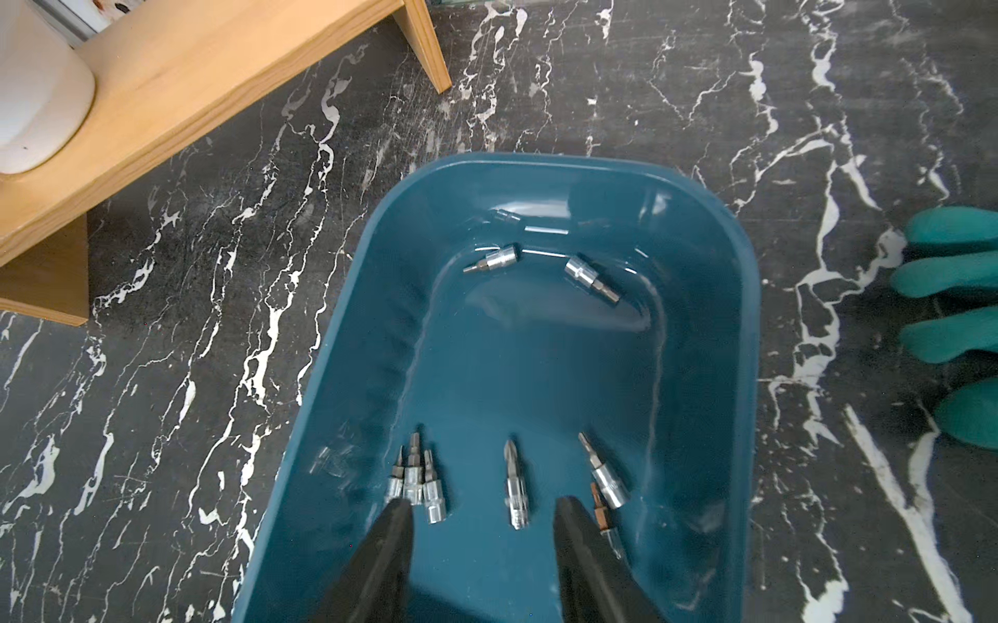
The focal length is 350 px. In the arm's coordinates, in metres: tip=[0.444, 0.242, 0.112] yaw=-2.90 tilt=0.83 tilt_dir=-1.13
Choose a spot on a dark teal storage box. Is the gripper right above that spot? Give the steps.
Dark teal storage box: pixel (480, 357)
Spot straight below the gripper: (523, 484)
Gap right in the image ≈ -0.025 m
Gap up in the image ≈ 0.063 m
Image right, in the arm's axes = (cos(yaw), sin(yaw)) = (cos(-2.90), sin(-2.90)) = (-0.971, -0.239)
Image up, in the arm's axes = (-sin(yaw), cos(yaw)) = (0.239, -0.971)
Move = gap right * image right + gap up * image up = -0.025 * (-0.971, -0.239) + 0.063 * (0.239, -0.971) = (0.039, -0.055) m
Goal = tip + move = (0.444, 0.242) + (0.039, -0.055) = (0.483, 0.187) m
Distance to move = sqrt(0.039^2 + (-0.055)^2) = 0.067 m
Lined up (within 0.02 m)? 0.067 >= 0.02, so no
